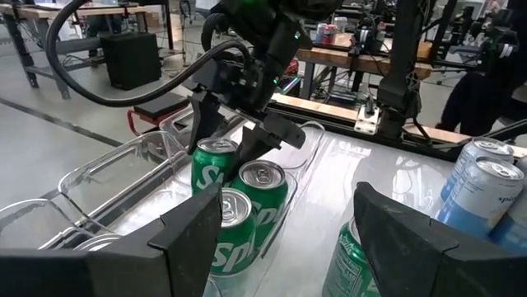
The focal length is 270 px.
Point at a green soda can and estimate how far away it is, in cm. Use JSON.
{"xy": [235, 252], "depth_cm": 25.3}
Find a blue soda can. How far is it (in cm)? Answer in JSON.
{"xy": [483, 147], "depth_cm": 41.4}
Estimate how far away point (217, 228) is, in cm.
9.8
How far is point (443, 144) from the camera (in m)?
0.63
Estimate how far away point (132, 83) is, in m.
3.26
